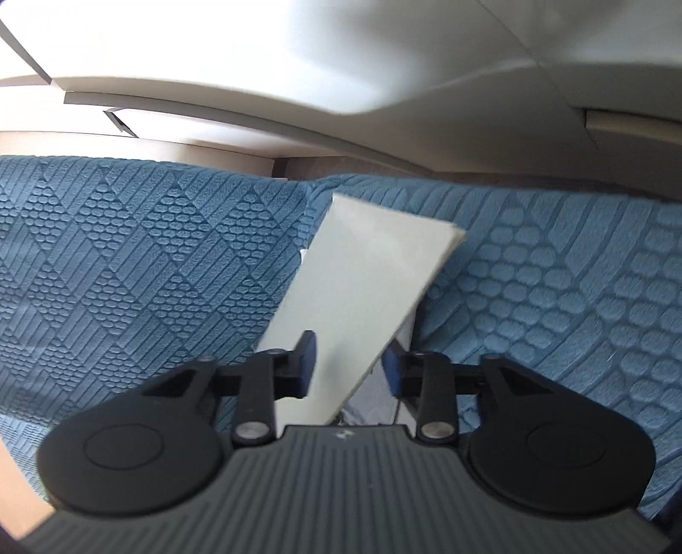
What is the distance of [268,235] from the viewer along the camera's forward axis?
0.310 meters

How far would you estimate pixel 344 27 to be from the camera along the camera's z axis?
0.149 meters

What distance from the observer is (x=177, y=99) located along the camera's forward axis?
295mm

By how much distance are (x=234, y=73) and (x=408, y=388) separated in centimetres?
26.8

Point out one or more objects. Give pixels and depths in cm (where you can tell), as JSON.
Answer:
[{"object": "tilted pale booklet", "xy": [367, 277]}, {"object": "pale curved ledge", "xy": [341, 85], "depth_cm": 23.3}]

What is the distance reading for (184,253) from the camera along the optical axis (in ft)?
0.924

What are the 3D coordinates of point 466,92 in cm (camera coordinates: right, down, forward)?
(9.2, -13.3, 20.3)

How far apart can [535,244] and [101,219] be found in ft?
1.118

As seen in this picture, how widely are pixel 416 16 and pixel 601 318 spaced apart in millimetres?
173

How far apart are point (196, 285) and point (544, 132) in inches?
14.34

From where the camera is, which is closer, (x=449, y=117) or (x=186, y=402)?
(x=186, y=402)

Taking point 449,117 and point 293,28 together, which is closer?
point 293,28

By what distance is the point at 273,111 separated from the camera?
0.333 m

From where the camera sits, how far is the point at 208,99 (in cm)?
30.1

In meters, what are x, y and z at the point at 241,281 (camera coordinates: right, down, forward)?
(-0.108, 0.015, 0.312)

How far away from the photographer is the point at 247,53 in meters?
0.182

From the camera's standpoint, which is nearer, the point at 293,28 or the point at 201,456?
the point at 201,456

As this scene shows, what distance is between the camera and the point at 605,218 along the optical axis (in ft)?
0.293
